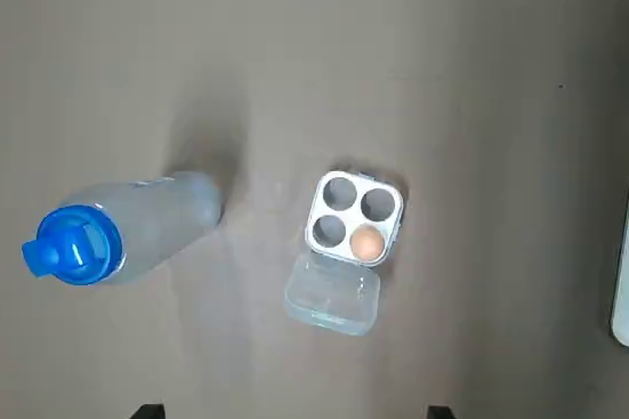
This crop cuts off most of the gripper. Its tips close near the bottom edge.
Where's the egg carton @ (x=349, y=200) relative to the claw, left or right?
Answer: right
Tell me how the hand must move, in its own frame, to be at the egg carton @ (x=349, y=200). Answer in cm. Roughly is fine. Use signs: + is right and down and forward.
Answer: 3, -8, 39
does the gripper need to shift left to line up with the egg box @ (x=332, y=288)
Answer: nope
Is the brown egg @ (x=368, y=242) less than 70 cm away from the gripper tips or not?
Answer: yep
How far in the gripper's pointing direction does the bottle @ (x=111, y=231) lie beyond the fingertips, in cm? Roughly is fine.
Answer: 19
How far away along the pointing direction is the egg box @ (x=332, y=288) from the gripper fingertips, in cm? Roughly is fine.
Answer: 36
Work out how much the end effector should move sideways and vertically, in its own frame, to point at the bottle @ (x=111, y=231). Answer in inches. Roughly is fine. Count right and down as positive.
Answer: -6, -2
